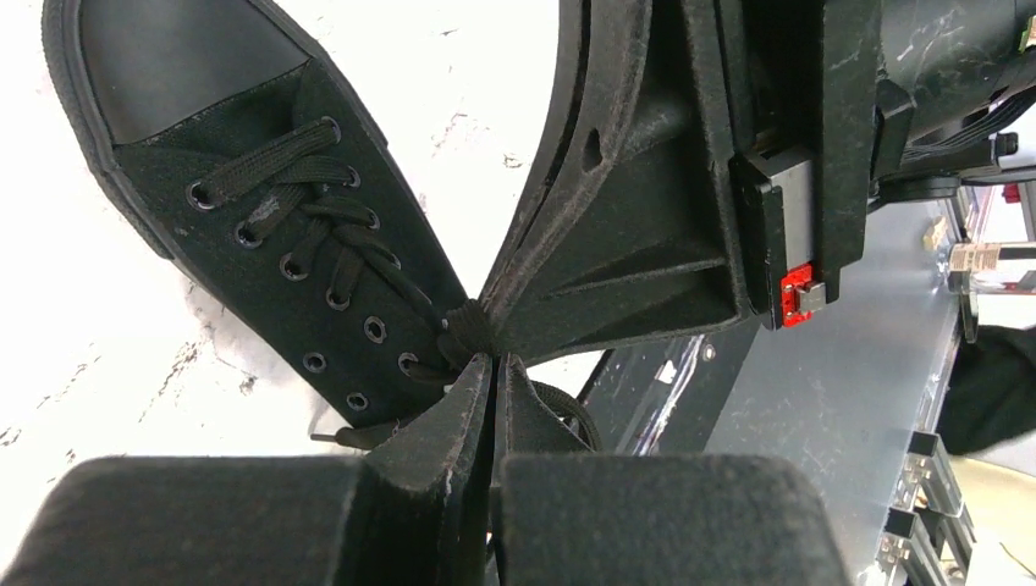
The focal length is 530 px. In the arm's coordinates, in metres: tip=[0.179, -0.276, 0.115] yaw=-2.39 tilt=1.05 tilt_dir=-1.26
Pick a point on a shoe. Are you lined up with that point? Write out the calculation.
Shoe: at (246, 208)
Going straight down, the gripper lands at: (436, 357)
Gap right in the picture ≈ -0.055 m
Gap up in the picture ≈ 0.047 m
Picture right, in the arm's axes = (cos(yaw), sin(yaw)) = (cos(-2.39), sin(-2.39)) = (-0.731, -0.683)
Picture up, in the arm's axes = (-sin(yaw), cos(yaw)) = (0.683, -0.731)
Move = gap right · picture right + gap up · picture up = -0.055 · (-0.731, -0.683) + 0.047 · (0.683, -0.731) = (0.072, 0.003) m
Goal = tip + move = (0.179, -0.276) + (0.072, 0.003) = (0.251, -0.273) m
Length of the move = √(0.072² + 0.003²) = 0.072 m
Lined up (within 0.02 m)? 0.072 ≥ 0.02, so no
